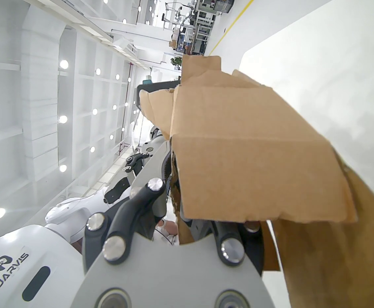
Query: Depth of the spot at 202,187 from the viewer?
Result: roughly 6.8 cm
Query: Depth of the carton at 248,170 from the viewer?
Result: roughly 7.0 cm
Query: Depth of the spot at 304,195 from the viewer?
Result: roughly 6.8 cm
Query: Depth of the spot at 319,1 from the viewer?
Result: roughly 80.8 cm
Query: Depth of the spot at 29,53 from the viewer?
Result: roughly 292.7 cm
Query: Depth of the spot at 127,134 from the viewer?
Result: roughly 680.3 cm
